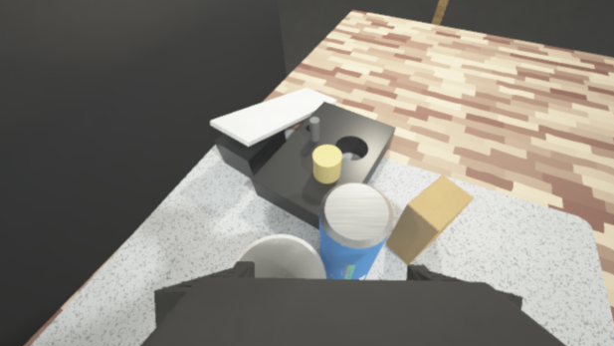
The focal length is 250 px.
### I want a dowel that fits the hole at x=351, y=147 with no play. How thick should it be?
4.6 centimetres

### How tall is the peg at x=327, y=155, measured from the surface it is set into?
3.3 centimetres

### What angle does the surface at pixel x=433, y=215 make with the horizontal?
0°

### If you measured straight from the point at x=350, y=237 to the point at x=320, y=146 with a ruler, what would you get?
15.7 centimetres

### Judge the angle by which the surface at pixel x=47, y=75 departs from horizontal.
90°

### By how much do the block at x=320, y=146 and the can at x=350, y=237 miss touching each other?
0.7 centimetres

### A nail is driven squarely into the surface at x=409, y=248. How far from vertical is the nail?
90°

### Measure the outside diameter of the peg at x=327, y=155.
3.4 centimetres

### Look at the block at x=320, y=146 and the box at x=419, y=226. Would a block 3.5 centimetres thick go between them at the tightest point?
yes

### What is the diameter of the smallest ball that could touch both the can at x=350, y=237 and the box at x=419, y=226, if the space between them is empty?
3.2 centimetres

